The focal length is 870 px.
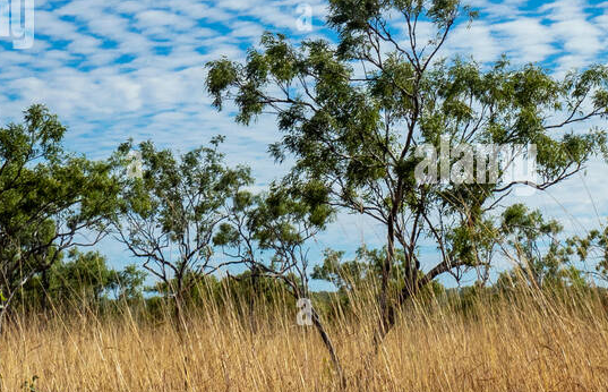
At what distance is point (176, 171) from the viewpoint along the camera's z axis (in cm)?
2466

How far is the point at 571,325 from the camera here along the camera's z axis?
5111 mm

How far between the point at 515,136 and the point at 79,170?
32.7 feet

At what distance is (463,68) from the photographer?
11.8 m

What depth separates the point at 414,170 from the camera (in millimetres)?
11151

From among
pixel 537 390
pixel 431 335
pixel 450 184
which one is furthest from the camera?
pixel 450 184

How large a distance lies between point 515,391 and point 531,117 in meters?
7.47

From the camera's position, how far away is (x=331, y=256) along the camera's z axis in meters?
6.44

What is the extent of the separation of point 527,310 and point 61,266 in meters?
22.8

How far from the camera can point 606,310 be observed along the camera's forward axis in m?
5.52

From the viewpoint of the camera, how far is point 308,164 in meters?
11.8

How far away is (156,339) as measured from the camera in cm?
793

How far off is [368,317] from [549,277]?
130 cm

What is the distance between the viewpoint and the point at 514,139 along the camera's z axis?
1204cm

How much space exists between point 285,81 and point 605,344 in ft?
24.7

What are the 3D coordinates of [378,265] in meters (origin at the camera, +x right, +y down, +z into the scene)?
(0.96, 0.88, 10.98)

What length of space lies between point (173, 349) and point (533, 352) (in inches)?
110

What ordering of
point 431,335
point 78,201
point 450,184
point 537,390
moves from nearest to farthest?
point 537,390 < point 431,335 < point 450,184 < point 78,201

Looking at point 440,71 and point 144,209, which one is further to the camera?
point 144,209

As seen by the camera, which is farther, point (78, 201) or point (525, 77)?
point (78, 201)

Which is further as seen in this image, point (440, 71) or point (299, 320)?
point (440, 71)

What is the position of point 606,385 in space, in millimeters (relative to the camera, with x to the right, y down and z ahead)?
(1661, 1052, 4560)

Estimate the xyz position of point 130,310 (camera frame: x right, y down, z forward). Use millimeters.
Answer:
(-1400, 964, 7637)
